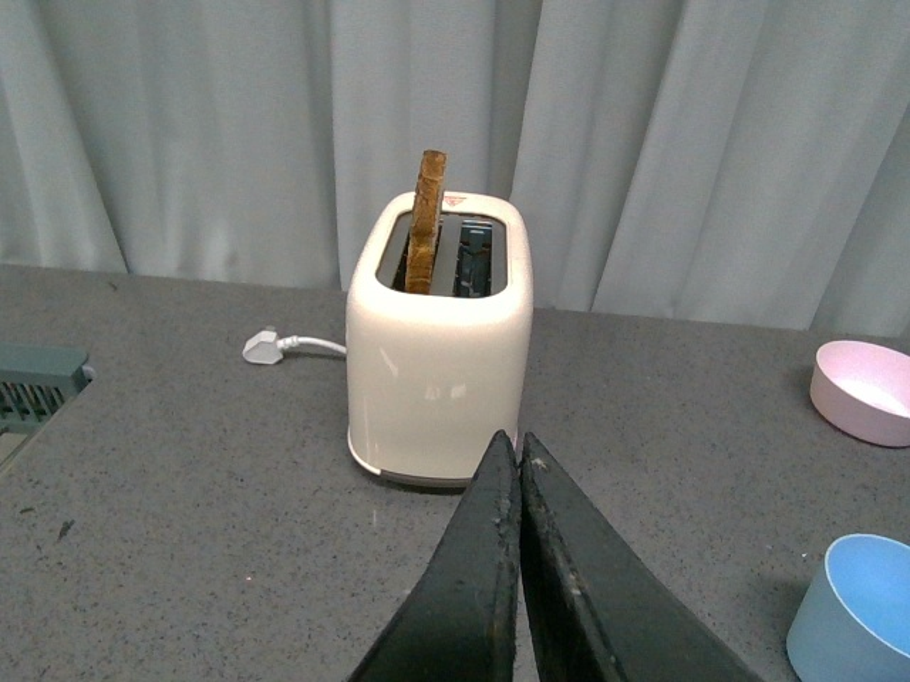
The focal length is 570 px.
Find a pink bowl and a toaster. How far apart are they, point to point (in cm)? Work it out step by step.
Pink bowl: at (860, 380), depth ≈ 57.5 cm
Toaster: at (437, 358), depth ≈ 36.1 cm
Offset in the image plane ≈ 42.8 cm
Depth offset = 57.5 − 36.1 = 21.4 cm
Total distance = √(offset in the image plane² + depth offset²) = √(42.8² + 21.4²) = 47.9 cm
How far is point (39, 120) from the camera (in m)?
0.59
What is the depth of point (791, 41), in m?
0.51
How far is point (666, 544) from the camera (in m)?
0.41
